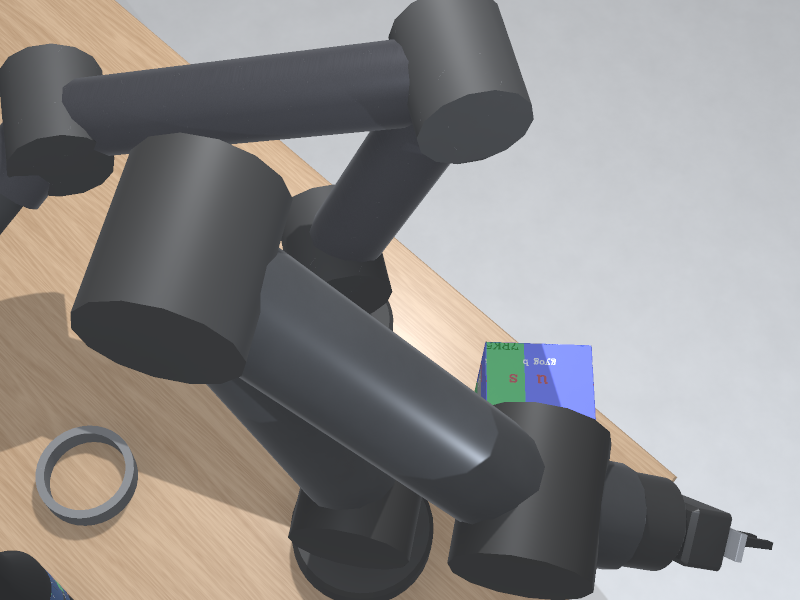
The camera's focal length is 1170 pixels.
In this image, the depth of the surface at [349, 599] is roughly 105.5 cm.
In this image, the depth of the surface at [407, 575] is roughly 105.5 cm.
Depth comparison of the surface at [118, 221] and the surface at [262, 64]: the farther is the surface at [262, 64].
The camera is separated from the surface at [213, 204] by 63.9 cm.
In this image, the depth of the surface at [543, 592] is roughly 81.9 cm.
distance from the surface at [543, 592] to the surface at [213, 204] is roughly 37.4 cm
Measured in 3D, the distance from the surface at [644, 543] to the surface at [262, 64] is 45.3 cm.
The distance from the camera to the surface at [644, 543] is 82.0 cm.
